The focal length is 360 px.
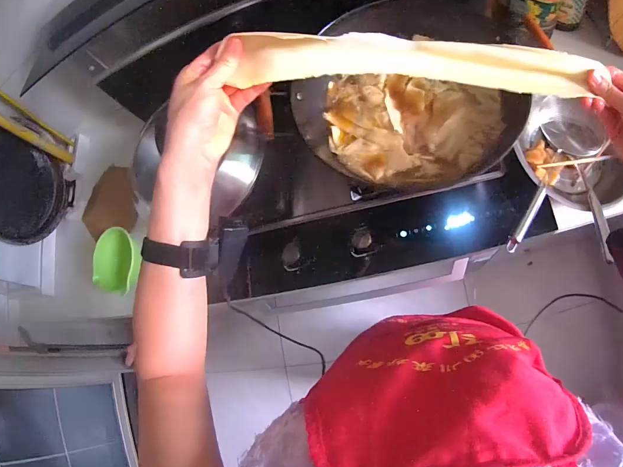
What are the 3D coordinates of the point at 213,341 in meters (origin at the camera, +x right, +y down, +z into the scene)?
(-0.393, 0.423, 1.355)

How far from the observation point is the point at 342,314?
4.731ft

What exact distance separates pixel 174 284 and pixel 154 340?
0.196 ft

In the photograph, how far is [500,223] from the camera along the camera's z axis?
680 millimetres

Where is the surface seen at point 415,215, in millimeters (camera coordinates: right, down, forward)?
(193, -33, 655)

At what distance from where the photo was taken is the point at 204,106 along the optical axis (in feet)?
0.996

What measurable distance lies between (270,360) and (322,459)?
1.299m

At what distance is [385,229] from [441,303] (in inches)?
31.33

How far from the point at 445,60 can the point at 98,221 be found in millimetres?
980

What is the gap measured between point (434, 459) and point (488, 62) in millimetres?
321

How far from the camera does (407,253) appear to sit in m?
0.683

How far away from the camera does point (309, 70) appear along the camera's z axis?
308 millimetres

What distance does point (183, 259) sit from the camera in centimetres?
32.9

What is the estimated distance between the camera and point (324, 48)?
0.975 feet

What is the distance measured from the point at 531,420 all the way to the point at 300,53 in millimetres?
356

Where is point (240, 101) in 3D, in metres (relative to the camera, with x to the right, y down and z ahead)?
(-0.074, -0.131, 0.343)

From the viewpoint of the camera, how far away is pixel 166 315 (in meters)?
0.324

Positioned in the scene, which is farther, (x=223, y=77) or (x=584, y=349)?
(x=584, y=349)

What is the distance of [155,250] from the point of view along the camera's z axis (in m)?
0.327
